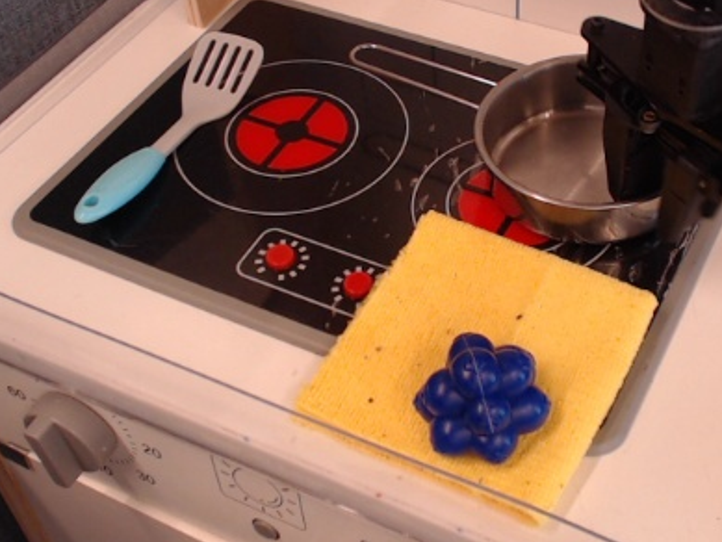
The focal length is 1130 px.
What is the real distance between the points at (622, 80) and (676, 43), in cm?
5.8
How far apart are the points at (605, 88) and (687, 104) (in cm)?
5.5
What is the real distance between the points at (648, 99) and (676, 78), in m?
0.02
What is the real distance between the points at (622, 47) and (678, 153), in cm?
4.5
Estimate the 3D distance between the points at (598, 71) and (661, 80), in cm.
4.8
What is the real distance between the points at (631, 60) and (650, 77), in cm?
1.8
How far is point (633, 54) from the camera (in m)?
0.42
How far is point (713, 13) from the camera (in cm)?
36.3
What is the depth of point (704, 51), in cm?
37.4
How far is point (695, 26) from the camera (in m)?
0.36
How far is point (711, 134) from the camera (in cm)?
39.3
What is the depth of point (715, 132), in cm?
39.3
